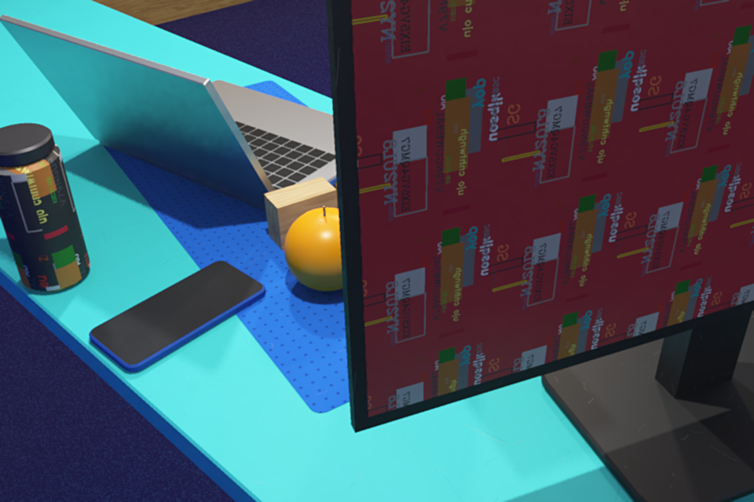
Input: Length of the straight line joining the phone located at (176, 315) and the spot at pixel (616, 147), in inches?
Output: 17.2 in
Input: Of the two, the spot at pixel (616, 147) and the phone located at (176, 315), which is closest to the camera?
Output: The spot at pixel (616, 147)
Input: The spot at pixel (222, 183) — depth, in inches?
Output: 35.7 in
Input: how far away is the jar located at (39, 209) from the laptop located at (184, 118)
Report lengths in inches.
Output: 6.5 in
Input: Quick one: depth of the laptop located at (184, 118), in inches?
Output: 32.2 in
